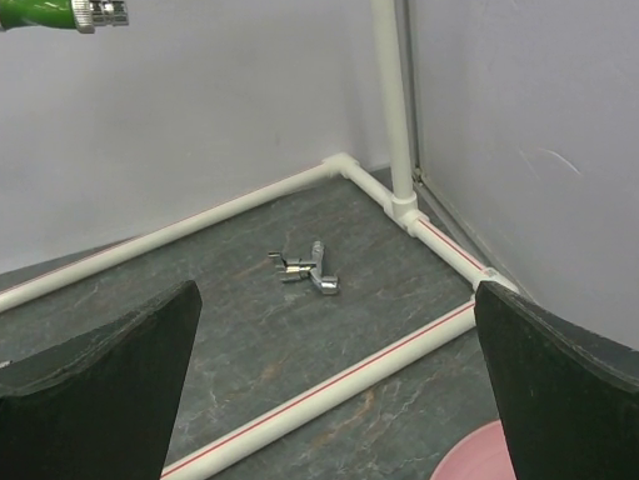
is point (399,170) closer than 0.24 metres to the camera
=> Nope
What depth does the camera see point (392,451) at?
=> 0.428 metres
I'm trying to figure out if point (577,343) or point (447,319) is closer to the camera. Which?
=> Point (577,343)
